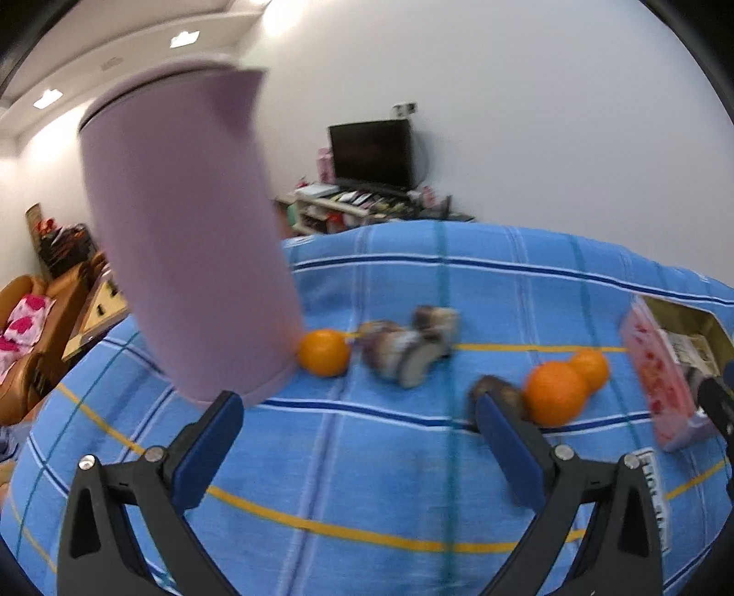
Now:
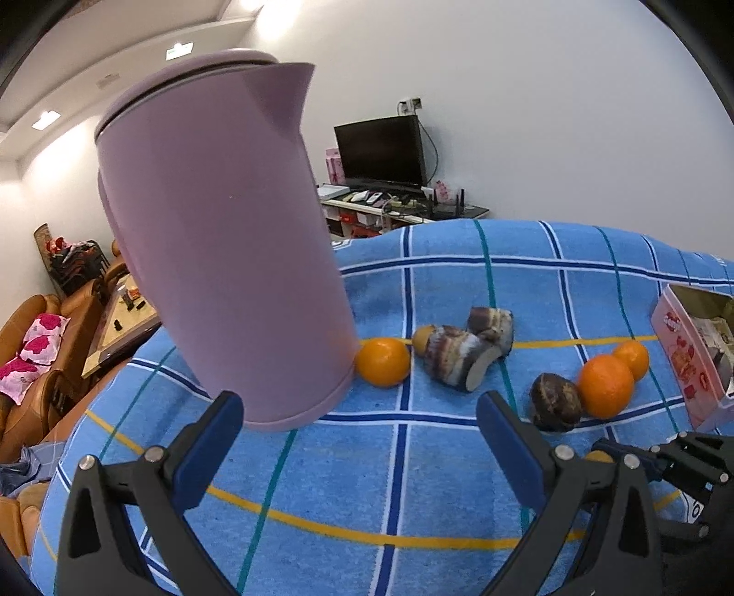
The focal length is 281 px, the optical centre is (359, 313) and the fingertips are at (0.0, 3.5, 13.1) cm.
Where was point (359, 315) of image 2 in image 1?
[313, 308]
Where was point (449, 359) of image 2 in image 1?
[385, 353]
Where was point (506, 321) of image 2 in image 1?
[450, 320]
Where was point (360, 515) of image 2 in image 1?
[282, 496]
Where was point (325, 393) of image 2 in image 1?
[266, 378]
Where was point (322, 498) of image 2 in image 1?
[251, 477]
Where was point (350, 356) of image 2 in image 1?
[293, 345]
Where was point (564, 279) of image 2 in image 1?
[523, 284]
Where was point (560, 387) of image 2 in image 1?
[498, 390]
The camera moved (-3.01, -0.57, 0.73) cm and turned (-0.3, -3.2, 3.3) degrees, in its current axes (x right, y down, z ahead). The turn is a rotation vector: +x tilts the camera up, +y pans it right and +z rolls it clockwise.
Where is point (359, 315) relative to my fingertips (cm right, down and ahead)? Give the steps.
In image 1: (313, 308)
Lens distortion: small
Corrected for the turn = (313, 308) rotated by (0.3, 3.2, -3.3) degrees = (329, 309)
Disparity in x = 329 - 359 = -30 px
Pixels from centre = 329 - 359 = -30 px
Depth = (focal length × move right - pixels from centre × move ahead) / disparity = (281 × (-3.01) - (-30) × 0.73) / (-30) = (-845.81 - (-21.9)) / (-30) = -823.91 / (-30) = 27.5 cm
Right of the camera = (x - centre x) × depth / focal length = (359 - 359) × 27.5 / 281 = 0.0 cm
Down from the camera = (y - centre y) × depth / focal length = (315 - 313) × 27.5 / 281 = 0.2 cm
Offset = (right, down, depth) - fingertips = (0.0, 0.2, 27.5) - (0.0, 3.5, 13.1) = (0.0, -3.3, 14.4) cm
Between the fingers? no
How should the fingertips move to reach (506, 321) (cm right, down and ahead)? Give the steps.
In image 1: (450, 320)
Lens distortion: too large to triangulate
Depth ≈ 18.5 cm
Right of the camera ≈ 10.8 cm
Down from the camera ≈ 0.5 cm
Offset = (right, down, depth) - fingertips = (10.8, 0.5, 18.5) - (0.0, 3.5, 13.1) = (10.8, -3.0, 5.4) cm
Between the fingers? no
